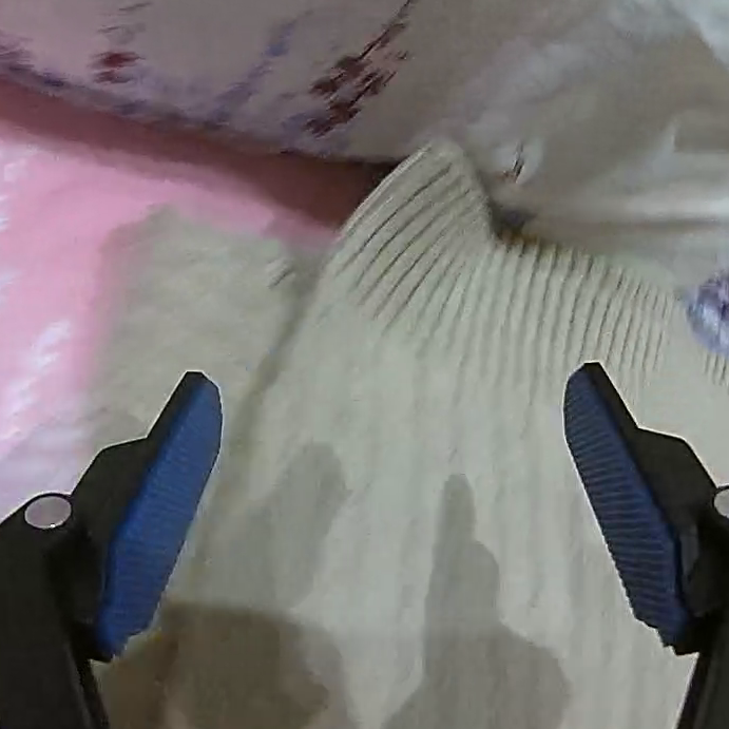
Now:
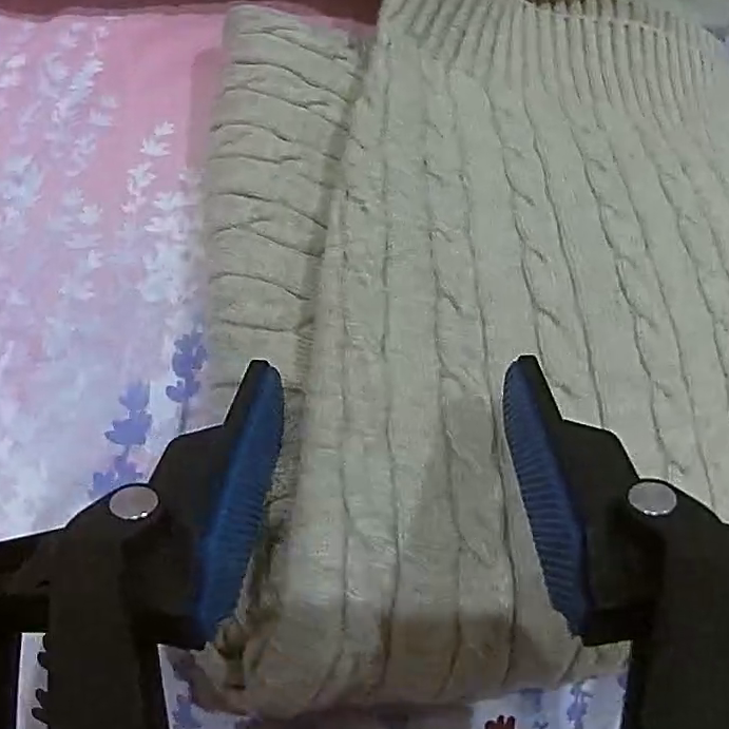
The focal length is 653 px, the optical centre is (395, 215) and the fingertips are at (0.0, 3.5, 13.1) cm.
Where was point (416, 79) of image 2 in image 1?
[345, 351]
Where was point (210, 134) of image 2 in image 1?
[103, 356]
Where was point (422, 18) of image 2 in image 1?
[373, 272]
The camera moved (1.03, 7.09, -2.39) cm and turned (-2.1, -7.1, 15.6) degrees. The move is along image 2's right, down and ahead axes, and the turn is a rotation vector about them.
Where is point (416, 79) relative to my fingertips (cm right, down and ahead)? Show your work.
Same point in image 1: (345, 351)
Lens distortion: small
With the camera's turn undone = (345, 351) rotated by (2.1, 7.1, -15.6) degrees = (460, 324)
Parallax in y = 324 - 79 = 245 px
Pixels from centre = 324 - 215 = 109 px
Depth = (focal length × move down - pixels from centre × move ahead) / parallax = (653 × 7.09 - 109 × (-2.39)) / 245 = (4629.77 - (-260.51)) / 245 = 4890.28 / 245 = 20.0 cm
Right of the camera = (x - centre x) × depth / focal length = (416 - 395) × 20.0 / 653 = 0.6 cm
Down from the camera = (y - centre y) × depth / focal length = (79 - 215) × 20.0 / 653 = -4.2 cm
Offset = (right, down, depth) - fingertips = (0.6, -4.2, 20.0) - (0.0, 3.5, 13.1) = (0.6, -7.7, 6.9) cm
Would closing now pinch that exact spot? no
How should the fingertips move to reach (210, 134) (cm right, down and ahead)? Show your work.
Same point in image 1: (103, 356)
Lens distortion: too large to triangulate
Estimated depth ≈ 17.2 cm
Right of the camera = (x - centre x) × depth / focal length = (210 - 395) × 17.2 / 653 = -4.9 cm
Down from the camera = (y - centre y) × depth / focal length = (134 - 215) × 17.2 / 653 = -2.1 cm
Offset = (right, down, depth) - fingertips = (-4.9, -2.1, 17.2) - (0.0, 3.5, 13.1) = (-4.9, -5.6, 4.1) cm
Would closing now pinch that exact spot? no
